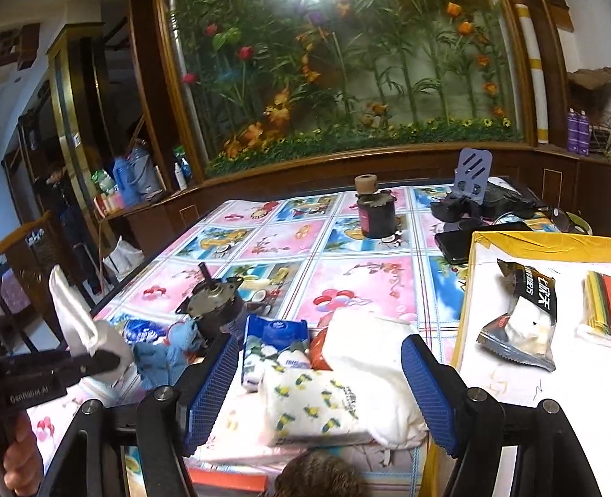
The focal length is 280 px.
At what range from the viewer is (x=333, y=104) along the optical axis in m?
1.230

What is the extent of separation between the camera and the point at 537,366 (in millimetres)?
149

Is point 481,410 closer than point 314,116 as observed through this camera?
Yes

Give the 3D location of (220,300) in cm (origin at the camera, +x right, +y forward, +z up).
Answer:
(-8.3, 25.8, -5.0)

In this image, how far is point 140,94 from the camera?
1296 mm

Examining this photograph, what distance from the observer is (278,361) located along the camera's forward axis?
203mm

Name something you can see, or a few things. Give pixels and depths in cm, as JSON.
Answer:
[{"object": "lemon-print tissue pack", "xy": [314, 403], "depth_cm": 15.1}, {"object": "small motor", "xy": [210, 304], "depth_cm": 25.6}, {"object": "phone stand", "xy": [474, 173], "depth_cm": 33.7}, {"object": "dark jar", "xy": [375, 218], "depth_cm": 40.1}, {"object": "blue soft toy", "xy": [165, 353], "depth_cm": 22.7}, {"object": "yellow-rimmed box", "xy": [548, 240], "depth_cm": 23.0}]

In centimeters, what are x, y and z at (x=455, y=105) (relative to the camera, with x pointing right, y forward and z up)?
(71.9, 107.9, 71.1)

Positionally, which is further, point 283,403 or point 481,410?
point 283,403

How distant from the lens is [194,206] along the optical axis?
5.162 feet

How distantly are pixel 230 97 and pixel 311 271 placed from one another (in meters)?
1.342

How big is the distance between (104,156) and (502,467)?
255.8 centimetres

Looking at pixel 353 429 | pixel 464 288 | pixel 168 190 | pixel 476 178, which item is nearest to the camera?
pixel 353 429

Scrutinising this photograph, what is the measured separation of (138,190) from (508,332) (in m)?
1.942

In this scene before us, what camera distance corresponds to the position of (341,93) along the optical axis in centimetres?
119.4

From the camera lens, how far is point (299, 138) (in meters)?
1.358

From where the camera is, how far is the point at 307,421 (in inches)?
5.39

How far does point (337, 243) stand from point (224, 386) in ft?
1.141
